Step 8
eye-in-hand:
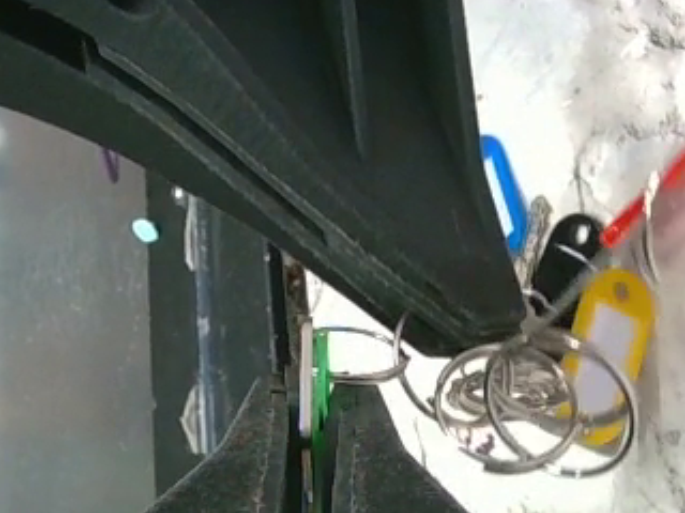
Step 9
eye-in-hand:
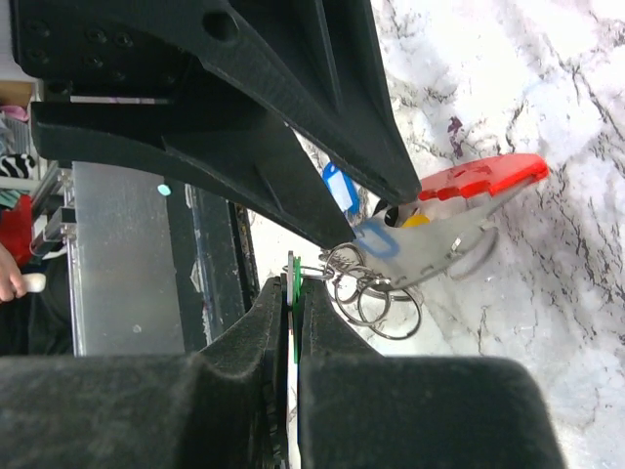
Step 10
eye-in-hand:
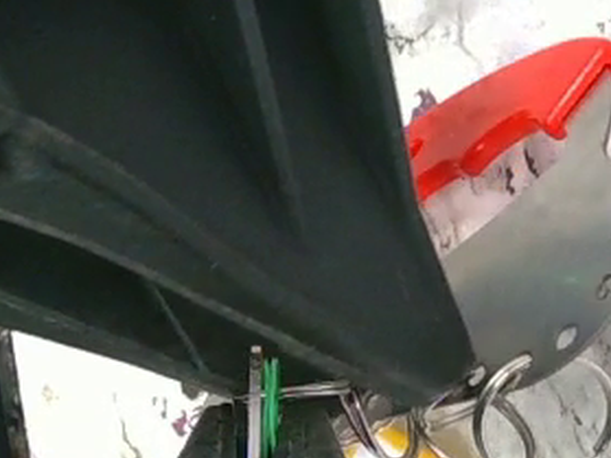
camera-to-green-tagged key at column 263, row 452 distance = 0.12 m
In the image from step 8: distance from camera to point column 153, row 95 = 0.14 m
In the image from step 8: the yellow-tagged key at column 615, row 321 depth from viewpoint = 0.23 m
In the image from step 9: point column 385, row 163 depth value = 0.13 m
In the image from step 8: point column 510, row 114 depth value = 0.28 m
